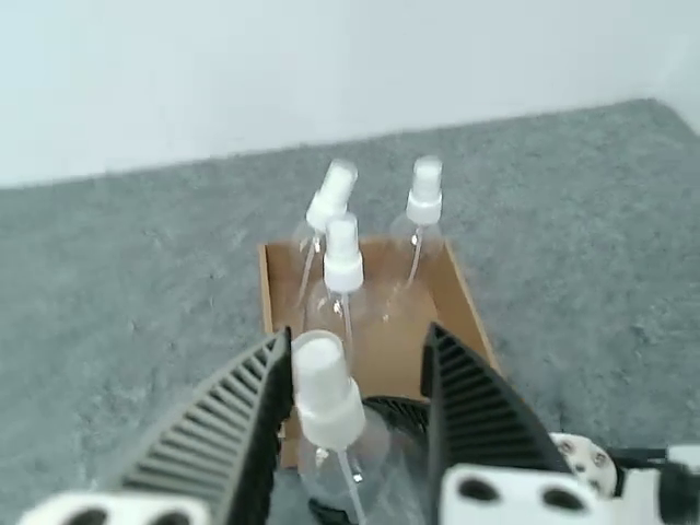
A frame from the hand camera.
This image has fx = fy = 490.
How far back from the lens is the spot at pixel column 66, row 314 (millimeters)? 411 mm
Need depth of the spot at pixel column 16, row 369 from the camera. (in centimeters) 38.3 cm
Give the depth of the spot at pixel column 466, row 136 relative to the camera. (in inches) 23.5 in
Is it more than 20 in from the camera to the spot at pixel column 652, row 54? Yes
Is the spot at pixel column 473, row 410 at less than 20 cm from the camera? Yes
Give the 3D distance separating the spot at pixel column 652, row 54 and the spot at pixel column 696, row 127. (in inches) 4.7 in
